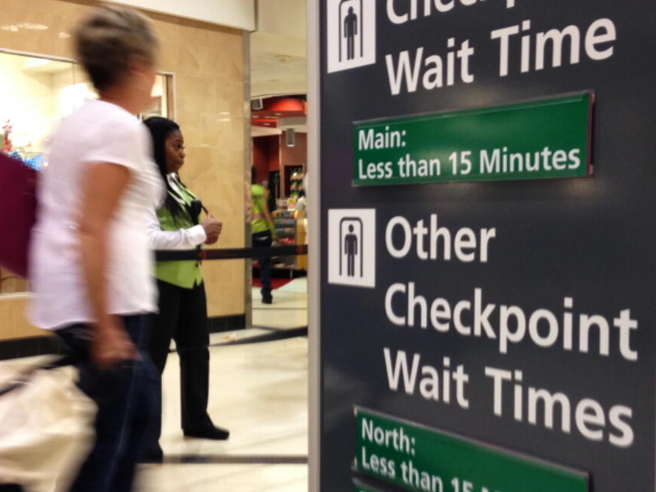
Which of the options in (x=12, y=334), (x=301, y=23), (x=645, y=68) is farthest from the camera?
(x=301, y=23)

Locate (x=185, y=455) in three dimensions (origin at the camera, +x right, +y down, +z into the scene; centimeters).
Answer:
(-66, 97, 353)

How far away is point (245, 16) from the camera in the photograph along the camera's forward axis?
7.97 m

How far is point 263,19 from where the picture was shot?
8108 millimetres

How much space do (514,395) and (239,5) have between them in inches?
282

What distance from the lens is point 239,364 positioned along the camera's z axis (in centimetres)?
582

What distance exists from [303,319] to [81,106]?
22.1 ft

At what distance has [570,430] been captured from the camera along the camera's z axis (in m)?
1.32

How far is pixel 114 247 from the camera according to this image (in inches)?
75.3

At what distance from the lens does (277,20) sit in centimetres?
828

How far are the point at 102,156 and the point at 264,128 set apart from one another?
2144 centimetres

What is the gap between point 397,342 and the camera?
169 cm

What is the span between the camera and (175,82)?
7.51m

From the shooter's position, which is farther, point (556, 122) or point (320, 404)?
point (320, 404)

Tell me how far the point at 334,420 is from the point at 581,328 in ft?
2.51

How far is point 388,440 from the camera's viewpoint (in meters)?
1.69

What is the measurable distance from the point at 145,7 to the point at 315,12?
572 centimetres

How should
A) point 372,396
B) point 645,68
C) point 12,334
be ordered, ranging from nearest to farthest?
point 645,68
point 372,396
point 12,334

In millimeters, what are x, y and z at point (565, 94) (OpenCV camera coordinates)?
(416, -265, 1307)

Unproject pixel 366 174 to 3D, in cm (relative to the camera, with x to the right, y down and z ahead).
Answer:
(9, -17, 175)

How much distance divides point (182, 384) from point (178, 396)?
3.35ft

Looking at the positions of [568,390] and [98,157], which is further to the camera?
[98,157]

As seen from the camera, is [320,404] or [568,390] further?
[320,404]
